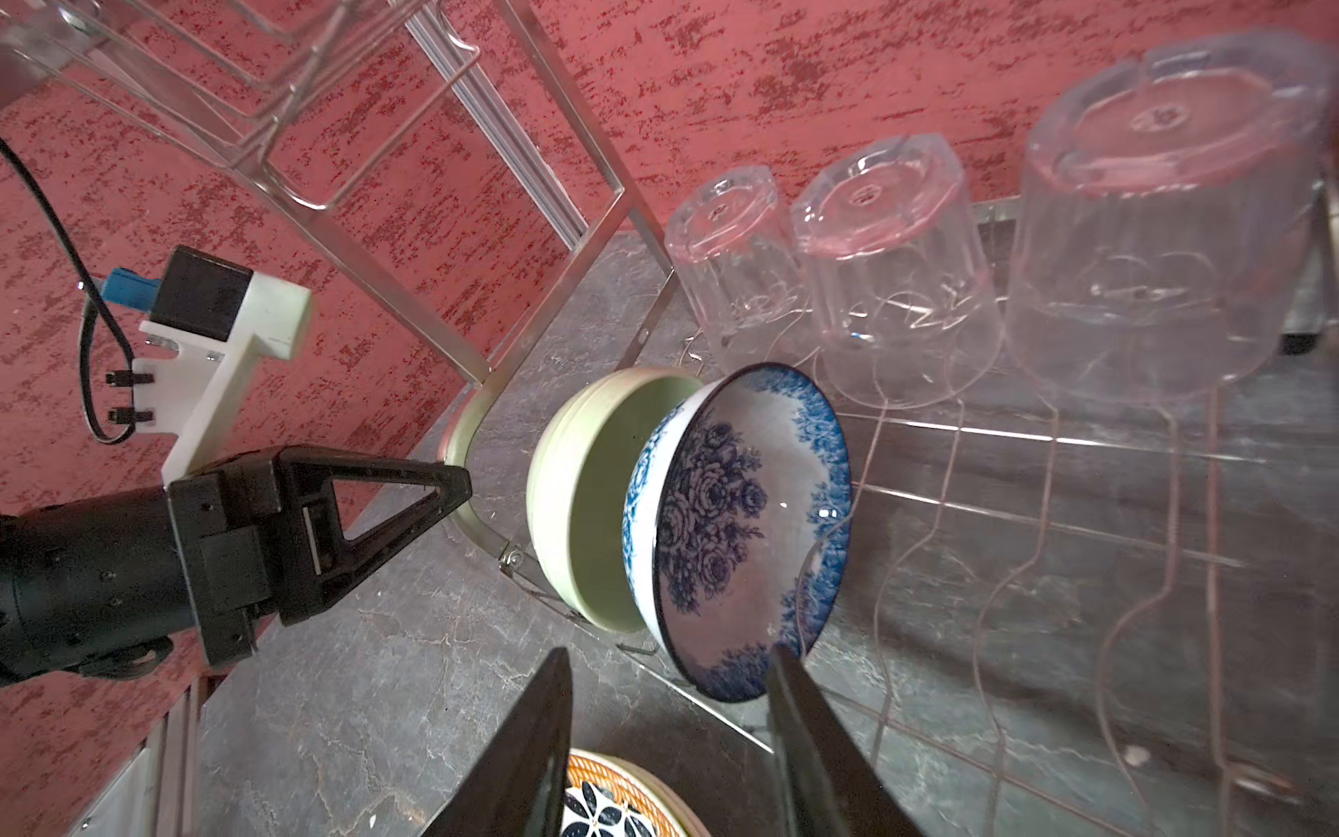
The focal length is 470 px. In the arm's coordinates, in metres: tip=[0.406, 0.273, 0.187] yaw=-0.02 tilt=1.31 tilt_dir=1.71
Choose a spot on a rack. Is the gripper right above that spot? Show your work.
Rack: pixel (1071, 664)
Spot straight below the gripper: (864, 804)
Gap right in the image ≈ 0.094 m
Gap up in the image ≈ 0.034 m
Image right, in the arm's axes = (cos(yaw), sin(yaw)) = (cos(-0.02), sin(-0.02)) = (1.000, -0.020)
Image up, in the arm's axes = (-sin(yaw), cos(yaw)) = (0.020, 1.000)
Move = gap right × image right + gap up × image up = 0.094 × (1.000, -0.020) + 0.034 × (0.020, 1.000) = (0.095, 0.032) m
New position = tip + move = (0.406, 0.273) + (0.095, 0.032) = (0.501, 0.305) m
Distance to move = √(0.095² + 0.032²) = 0.100 m
Lined up (within 0.02 m)? 0.100 ≥ 0.02, so no
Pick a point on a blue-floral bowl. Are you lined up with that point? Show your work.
Blue-floral bowl: pixel (741, 475)
Spot straight below the gripper: (864, 804)
Gap right in the image ≈ -0.001 m
Gap up in the image ≈ 0.101 m
Image right, in the arm's axes = (cos(yaw), sin(yaw)) = (cos(-0.02), sin(-0.02)) = (1.000, -0.020)
Image up, in the arm's axes = (-sin(yaw), cos(yaw)) = (0.020, 1.000)
Move = gap right × image right + gap up × image up = -0.001 × (1.000, -0.020) + 0.101 × (0.020, 1.000) = (0.001, 0.101) m
New position = tip + move = (0.406, 0.273) + (0.001, 0.101) = (0.407, 0.374) m
Distance to move = √(0.001² + 0.101²) = 0.101 m
Lined up (within 0.02 m)? 0.101 ≥ 0.02, so no
